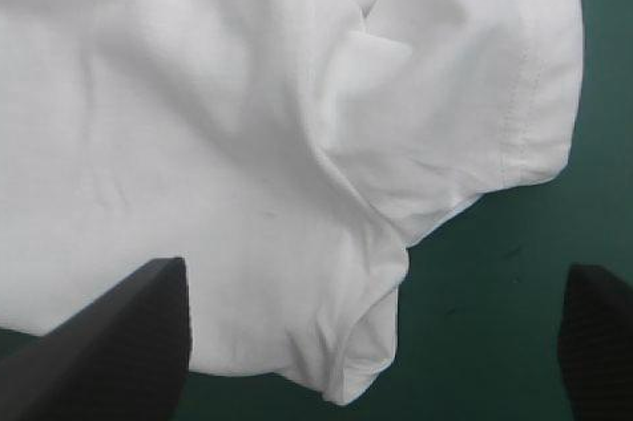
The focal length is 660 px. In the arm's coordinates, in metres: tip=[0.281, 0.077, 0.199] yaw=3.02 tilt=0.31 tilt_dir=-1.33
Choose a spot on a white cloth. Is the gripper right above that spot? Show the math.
White cloth: pixel (253, 63)
Where the gripper would land: (406, 206)
Error right in the image ~ -0.056 m
Error up in the image ~ 0.050 m
Image right, in the arm's axes = (cos(yaw), sin(yaw)) = (cos(3.02), sin(3.02)) = (-0.993, 0.121)
Image up, in the arm's axes = (-sin(yaw), cos(yaw)) = (-0.121, -0.993)
Move = error right * image right + error up * image up = -0.056 * (-0.993, 0.121) + 0.050 * (-0.121, -0.993) = (0.050, -0.056) m
Target = tip + move = (0.281, 0.077) + (0.050, -0.056) = (0.331, 0.021) m
Distance to move = sqrt(0.050**2 + (-0.056)**2) = 0.075 m
Lined up (within 0.02 m)? 0.075 >= 0.02, so no
